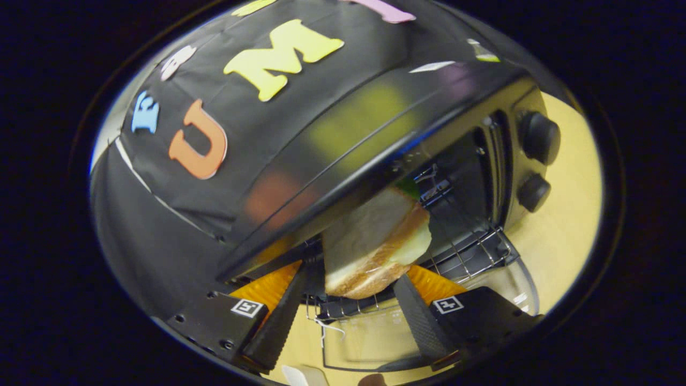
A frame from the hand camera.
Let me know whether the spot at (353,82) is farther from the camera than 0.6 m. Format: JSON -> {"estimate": false}
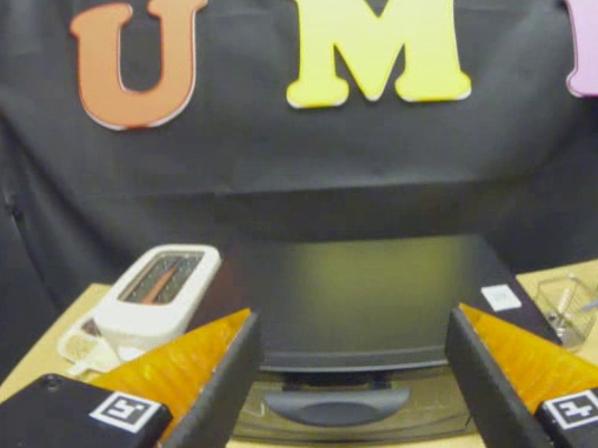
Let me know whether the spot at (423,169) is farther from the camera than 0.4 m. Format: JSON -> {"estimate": true}
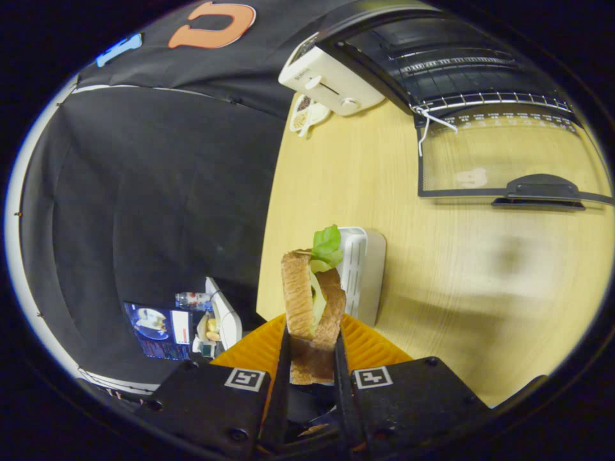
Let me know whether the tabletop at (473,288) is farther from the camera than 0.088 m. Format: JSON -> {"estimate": true}
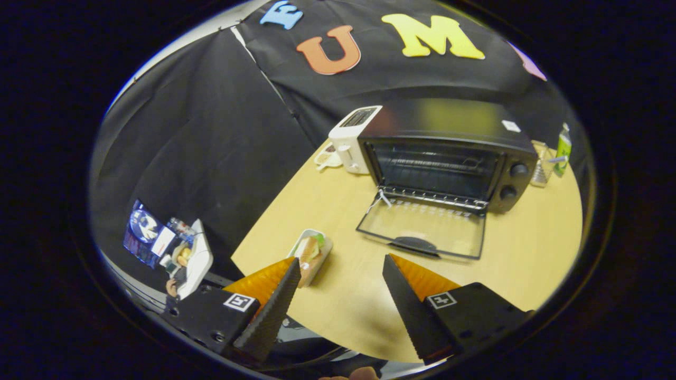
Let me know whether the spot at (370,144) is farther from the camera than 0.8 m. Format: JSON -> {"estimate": false}
